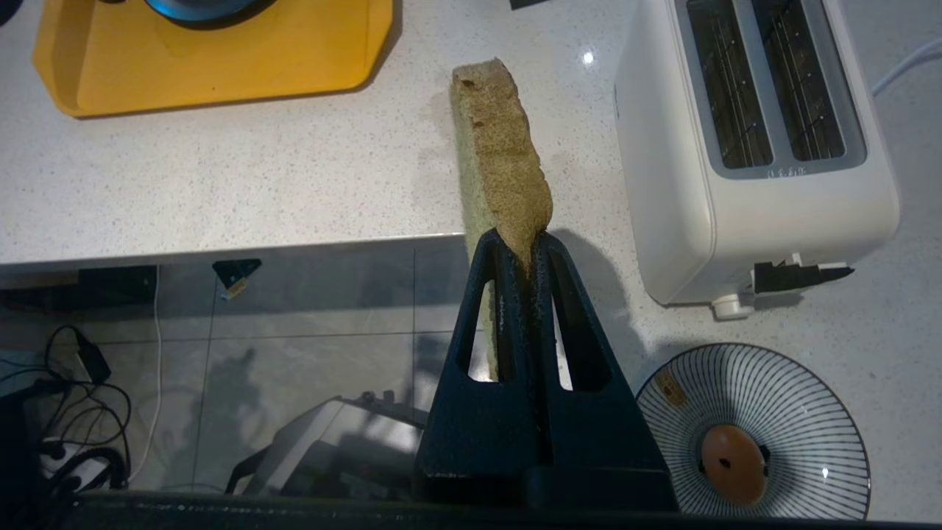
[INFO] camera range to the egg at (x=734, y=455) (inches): 13.9
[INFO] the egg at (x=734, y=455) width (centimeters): 4.4
